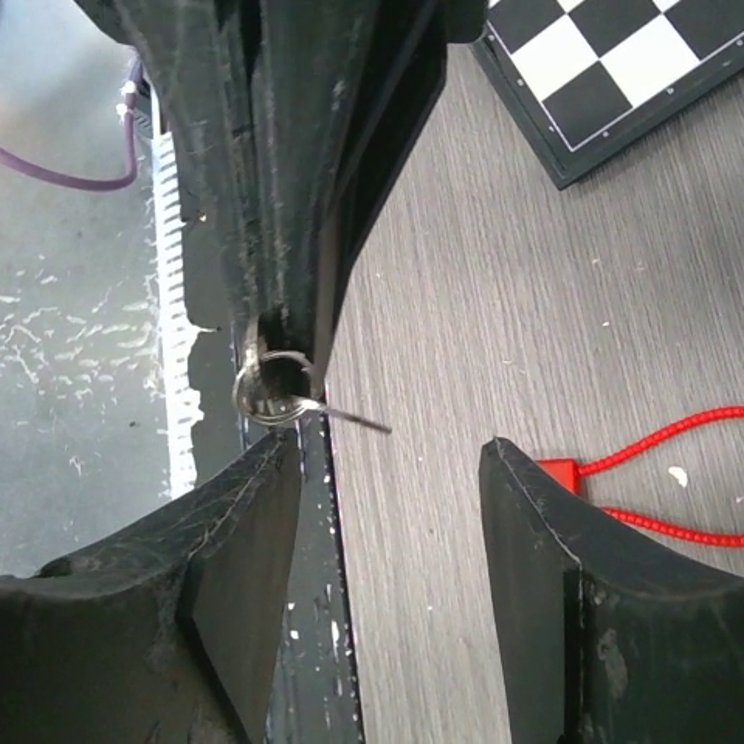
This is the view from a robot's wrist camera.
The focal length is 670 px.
distance gripper fingertips→the chessboard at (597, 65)? Answer in a sentence.
Distance from the claw tips to the chessboard is estimated at 0.284 m.
